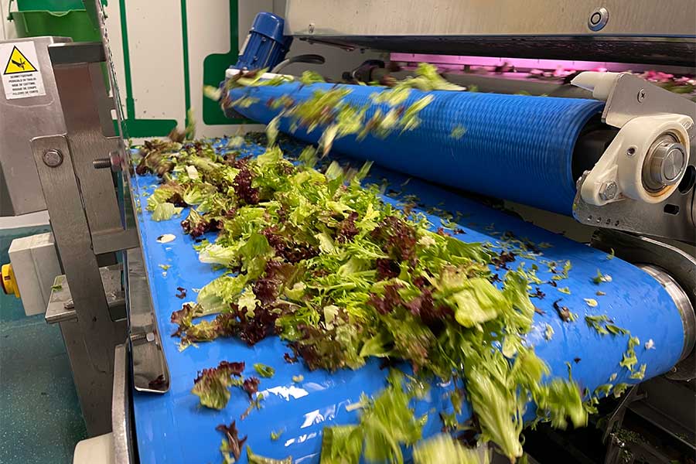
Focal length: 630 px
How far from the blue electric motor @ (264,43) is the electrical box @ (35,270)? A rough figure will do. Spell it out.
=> one hundred five centimetres
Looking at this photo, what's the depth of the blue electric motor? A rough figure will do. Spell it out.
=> one hundred eighty-four centimetres
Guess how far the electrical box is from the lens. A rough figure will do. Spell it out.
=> one hundred four centimetres
